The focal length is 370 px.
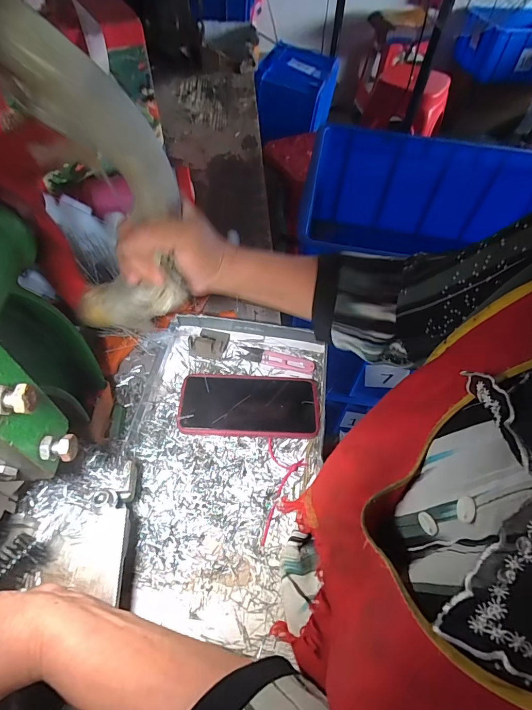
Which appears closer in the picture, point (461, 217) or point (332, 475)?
point (332, 475)

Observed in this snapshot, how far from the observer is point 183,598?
33.4cm

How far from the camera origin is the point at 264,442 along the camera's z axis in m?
0.427

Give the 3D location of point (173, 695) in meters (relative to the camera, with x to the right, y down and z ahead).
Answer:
(-0.051, 0.190, 0.207)

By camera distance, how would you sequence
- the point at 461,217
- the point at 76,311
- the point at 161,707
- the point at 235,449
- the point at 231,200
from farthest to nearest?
the point at 461,217 > the point at 231,200 > the point at 235,449 > the point at 76,311 > the point at 161,707

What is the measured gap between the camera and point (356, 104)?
2423 millimetres

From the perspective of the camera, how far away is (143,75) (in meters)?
0.559

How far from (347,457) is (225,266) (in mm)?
190

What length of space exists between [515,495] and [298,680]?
7.30 inches

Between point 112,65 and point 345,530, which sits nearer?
point 345,530

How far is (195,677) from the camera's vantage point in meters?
0.216

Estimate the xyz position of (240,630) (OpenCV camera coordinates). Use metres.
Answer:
(-0.022, 0.241, 0.323)

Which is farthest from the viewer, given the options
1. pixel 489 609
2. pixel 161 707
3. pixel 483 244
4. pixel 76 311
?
pixel 76 311

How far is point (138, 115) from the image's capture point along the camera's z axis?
0.245 metres

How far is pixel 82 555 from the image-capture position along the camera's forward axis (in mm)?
294

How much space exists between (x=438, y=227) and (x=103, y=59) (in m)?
0.790

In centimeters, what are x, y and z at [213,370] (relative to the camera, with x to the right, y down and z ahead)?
(-6.7, 2.1, 47.9)

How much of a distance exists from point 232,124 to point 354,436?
878mm

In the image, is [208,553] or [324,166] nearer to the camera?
[208,553]

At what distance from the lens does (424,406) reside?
0.231 m

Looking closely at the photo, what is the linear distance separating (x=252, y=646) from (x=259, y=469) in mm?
154

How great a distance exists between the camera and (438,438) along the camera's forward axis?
0.683 ft

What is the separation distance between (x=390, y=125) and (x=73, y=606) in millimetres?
2242
